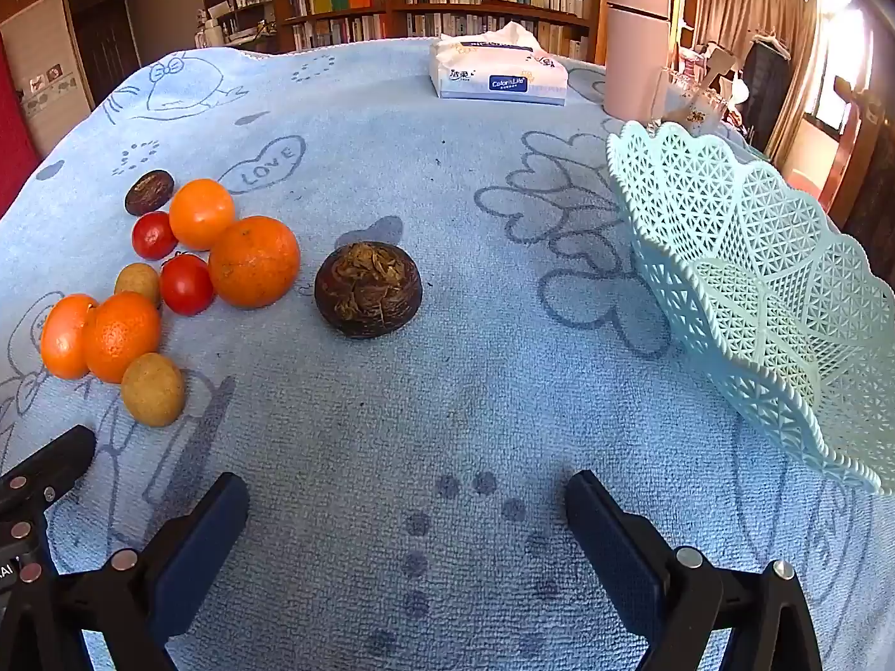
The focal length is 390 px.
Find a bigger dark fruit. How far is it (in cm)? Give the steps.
Pixel: (367, 282)
Endpoints: (317, 304), (418, 274)
Apparent size = √((418 − 317)² + (304 − 274)²) = 105 px
True size ≈ 3.8 cm
Distance from the camera = focal length × true size / apparent size = 390 × 3.8 / 105 = 14.1 cm
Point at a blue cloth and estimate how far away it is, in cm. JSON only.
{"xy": [405, 602], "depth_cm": 8.9}
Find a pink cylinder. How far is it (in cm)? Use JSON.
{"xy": [631, 82], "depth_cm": 25.2}
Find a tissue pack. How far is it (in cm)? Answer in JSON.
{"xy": [504, 65], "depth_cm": 26.8}
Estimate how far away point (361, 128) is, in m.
0.26
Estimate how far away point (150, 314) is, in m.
0.13
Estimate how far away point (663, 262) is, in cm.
8.8
